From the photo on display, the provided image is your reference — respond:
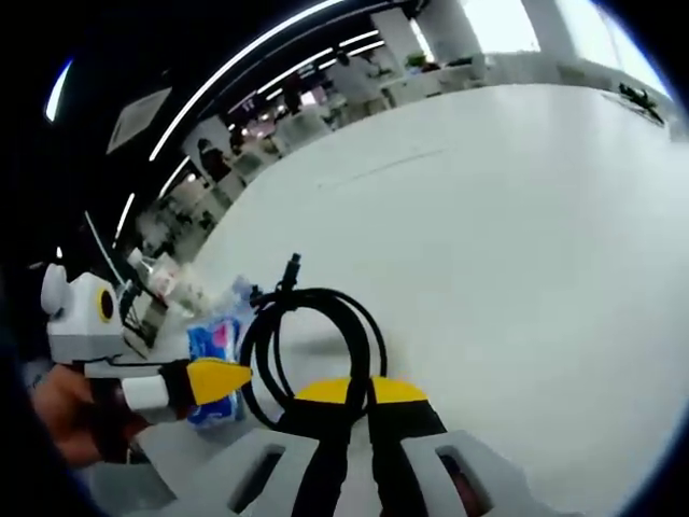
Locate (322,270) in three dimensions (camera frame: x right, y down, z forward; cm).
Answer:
(-3.7, 0.2, 26.4)

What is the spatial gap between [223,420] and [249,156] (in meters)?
2.70

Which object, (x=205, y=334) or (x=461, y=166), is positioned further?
(x=461, y=166)

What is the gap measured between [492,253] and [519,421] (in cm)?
13.8

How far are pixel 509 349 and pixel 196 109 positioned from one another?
5118mm

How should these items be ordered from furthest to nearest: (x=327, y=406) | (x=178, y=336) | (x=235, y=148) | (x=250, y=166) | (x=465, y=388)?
1. (x=250, y=166)
2. (x=235, y=148)
3. (x=178, y=336)
4. (x=465, y=388)
5. (x=327, y=406)

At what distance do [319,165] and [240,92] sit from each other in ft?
13.50

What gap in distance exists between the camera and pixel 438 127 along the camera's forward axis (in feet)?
1.36

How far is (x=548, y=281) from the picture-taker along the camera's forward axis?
0.13 metres

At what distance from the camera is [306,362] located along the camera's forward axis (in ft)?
0.63

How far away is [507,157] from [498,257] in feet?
0.64

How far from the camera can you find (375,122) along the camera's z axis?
2.192 feet

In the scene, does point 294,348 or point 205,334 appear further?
point 205,334

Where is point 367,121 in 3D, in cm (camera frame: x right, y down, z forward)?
(5.0, -56.2, 73.6)

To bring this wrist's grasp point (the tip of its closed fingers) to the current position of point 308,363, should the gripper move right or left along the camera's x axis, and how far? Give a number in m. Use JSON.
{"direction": "left", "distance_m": 0.052}

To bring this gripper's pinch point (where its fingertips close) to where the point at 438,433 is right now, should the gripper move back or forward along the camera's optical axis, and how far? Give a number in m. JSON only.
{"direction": "back", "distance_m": 0.072}

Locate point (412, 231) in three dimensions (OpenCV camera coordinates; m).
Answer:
(0.063, -0.041, 0.238)

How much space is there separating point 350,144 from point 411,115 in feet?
0.71

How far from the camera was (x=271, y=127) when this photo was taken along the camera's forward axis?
273.4 cm

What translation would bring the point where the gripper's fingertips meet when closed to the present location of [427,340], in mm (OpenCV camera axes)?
(43, -3, 29)

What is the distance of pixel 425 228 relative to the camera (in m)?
0.23

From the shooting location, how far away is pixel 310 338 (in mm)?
207

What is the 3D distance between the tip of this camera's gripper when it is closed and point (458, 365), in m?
0.06

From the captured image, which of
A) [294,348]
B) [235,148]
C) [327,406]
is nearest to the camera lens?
[327,406]

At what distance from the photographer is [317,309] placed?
0.16 m

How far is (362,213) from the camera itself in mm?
305
